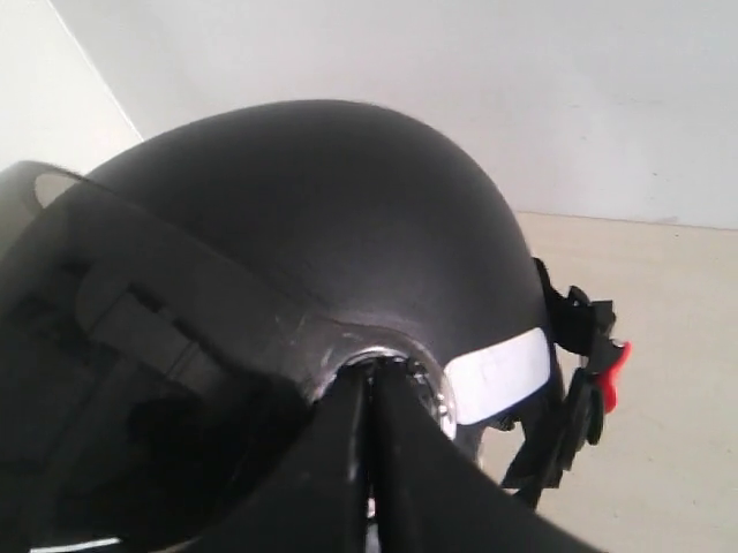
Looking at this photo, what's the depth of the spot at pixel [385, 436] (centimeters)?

About 8.9cm.

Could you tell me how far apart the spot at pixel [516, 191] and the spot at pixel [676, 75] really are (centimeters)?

About 21.9cm.

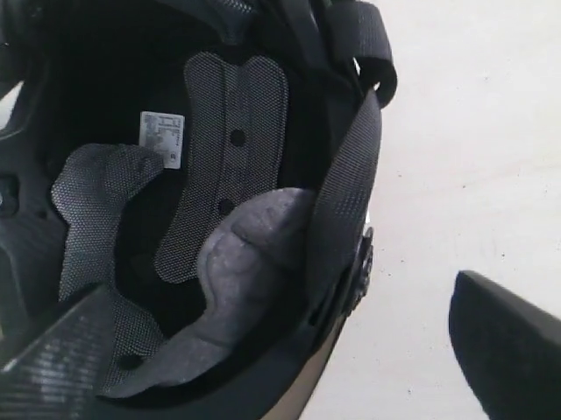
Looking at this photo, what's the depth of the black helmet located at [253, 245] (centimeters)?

About 17.3cm.

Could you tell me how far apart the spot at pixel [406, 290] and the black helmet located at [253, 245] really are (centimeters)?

About 16.1cm.

